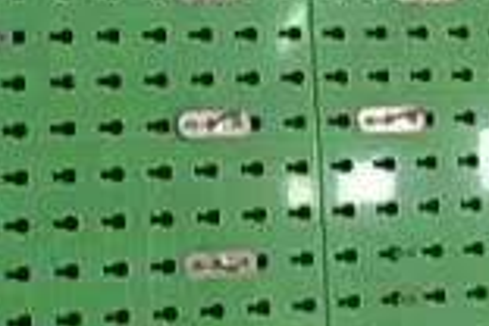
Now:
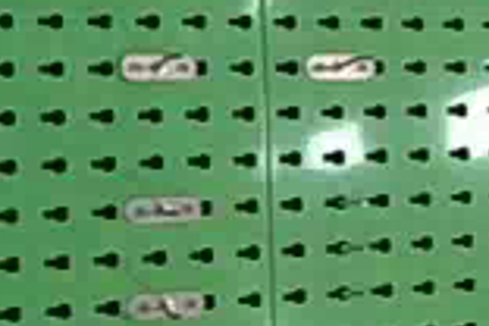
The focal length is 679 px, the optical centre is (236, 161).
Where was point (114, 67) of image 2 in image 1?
[171, 124]
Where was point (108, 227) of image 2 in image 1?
[166, 281]
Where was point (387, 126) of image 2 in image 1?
[438, 177]
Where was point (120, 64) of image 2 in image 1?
[177, 121]
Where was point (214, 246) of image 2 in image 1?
[270, 298]
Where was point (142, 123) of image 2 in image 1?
[198, 179]
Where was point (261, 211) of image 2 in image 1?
[316, 263]
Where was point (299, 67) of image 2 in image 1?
[350, 120]
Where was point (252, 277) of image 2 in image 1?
out of view
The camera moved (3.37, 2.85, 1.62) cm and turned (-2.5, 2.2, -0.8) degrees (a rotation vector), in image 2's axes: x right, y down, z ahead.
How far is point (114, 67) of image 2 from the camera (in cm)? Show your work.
Same point in image 1: (171, 124)
Lens distortion: small
Without the rotation = (171, 124) rotated by (2.5, -2.2, 0.8) degrees = (145, 93)
Shift in x = 145 - 114 = 31 px
Pixels from centre = 145 - 236 = -91 px
Depth = (focal length * move right - pixels from centre * move ahead) / shift = (679 * 3.37 - (-91) * 1.62) / 31 = (2288.23 - (-147.42)) / 31 = 2435.65 / 31 = 78.6 cm
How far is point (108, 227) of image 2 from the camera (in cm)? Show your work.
Same point in image 1: (166, 281)
Lens distortion: small
Without the rotation = (166, 281) rotated by (2.5, -2.2, 0.8) degrees = (139, 250)
Shift in x = 139 - 108 = 31 px
Pixels from centre = 139 - 236 = -97 px
Depth = (focal length * move right - pixels from centre * move ahead) / shift = (679 * 3.37 - (-97) * 1.62) / 31 = (2288.23 - (-157.14)) / 31 = 2445.37 / 31 = 78.9 cm
